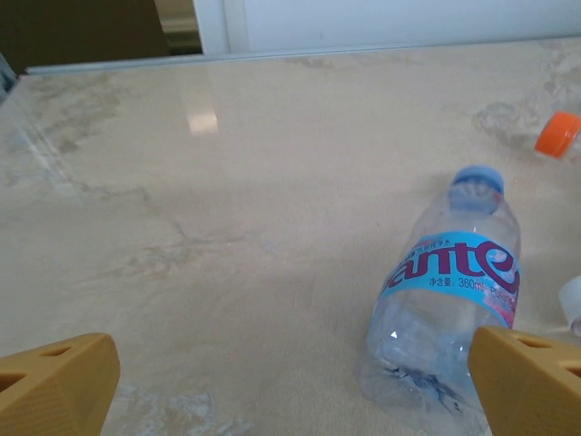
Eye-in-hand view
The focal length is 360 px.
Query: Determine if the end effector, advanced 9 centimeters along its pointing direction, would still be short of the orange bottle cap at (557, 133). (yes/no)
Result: Yes
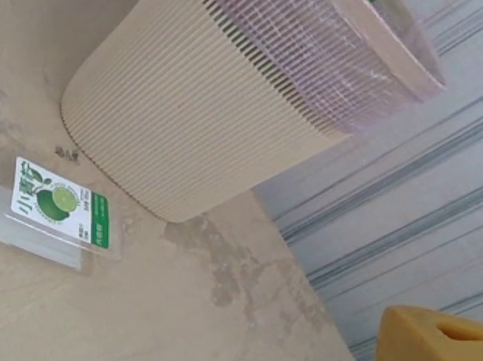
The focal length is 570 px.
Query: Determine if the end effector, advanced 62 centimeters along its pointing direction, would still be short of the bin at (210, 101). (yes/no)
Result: No
